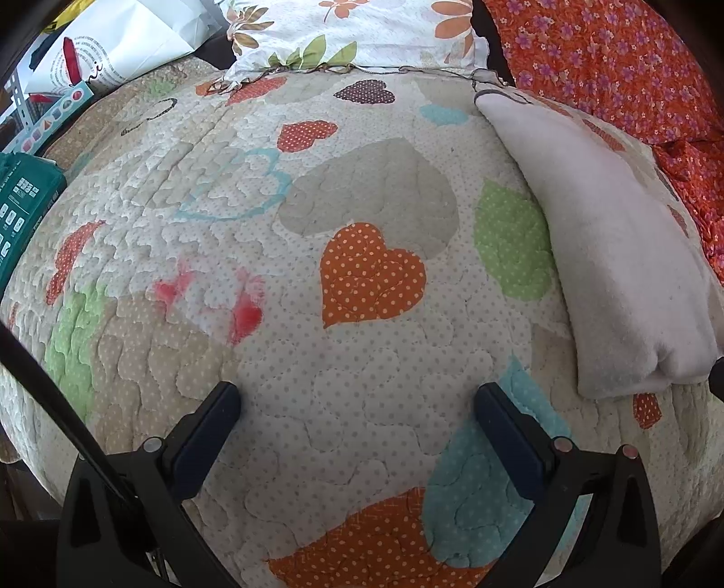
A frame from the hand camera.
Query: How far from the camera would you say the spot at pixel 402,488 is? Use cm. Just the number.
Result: 9
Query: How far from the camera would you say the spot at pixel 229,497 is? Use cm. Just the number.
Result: 9
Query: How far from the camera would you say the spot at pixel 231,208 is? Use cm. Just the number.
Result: 17
